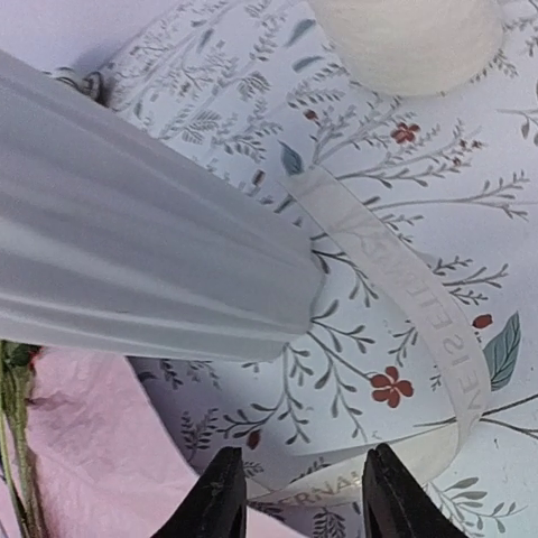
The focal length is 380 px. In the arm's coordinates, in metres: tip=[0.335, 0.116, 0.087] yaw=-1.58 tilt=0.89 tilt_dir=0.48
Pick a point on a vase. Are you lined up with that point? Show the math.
Vase: pixel (108, 258)
Spot straight below the gripper: (388, 430)
Gap right in the image ≈ -0.031 m
Gap up in the image ≈ 0.052 m
Image right, in the arm's axes = (cos(yaw), sin(yaw)) = (cos(-1.58), sin(-1.58)) = (-0.009, -1.000)
Image up, in the arm's axes = (-sin(yaw), cos(yaw)) = (1.000, -0.009)
Move = gap right × image right + gap up × image up = -0.031 × (-0.009, -1.000) + 0.052 × (1.000, -0.009) = (0.052, 0.031) m
New position = tip + move = (0.335, 0.116) + (0.052, 0.031) = (0.387, 0.147) m
Length of the move = √(0.052² + 0.031²) = 0.061 m
Lined up (within 0.02 m)? 0.061 ≥ 0.02, so no
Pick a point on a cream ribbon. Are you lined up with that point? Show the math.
Cream ribbon: pixel (450, 335)
Spot straight below the gripper: (388, 430)
Gap right in the image ≈ 0.031 m
Gap up in the image ≈ 0.038 m
Image right, in the arm's axes = (cos(yaw), sin(yaw)) = (cos(-1.58), sin(-1.58)) = (-0.009, -1.000)
Image up, in the arm's axes = (-sin(yaw), cos(yaw)) = (1.000, -0.009)
Move = gap right × image right + gap up × image up = 0.031 × (-0.009, -1.000) + 0.038 × (1.000, -0.009) = (0.038, -0.031) m
New position = tip + move = (0.335, 0.116) + (0.038, -0.031) = (0.373, 0.085) m
Length of the move = √(0.038² + (-0.031)²) = 0.049 m
Lined up (within 0.02 m)? 0.049 ≥ 0.02, so no
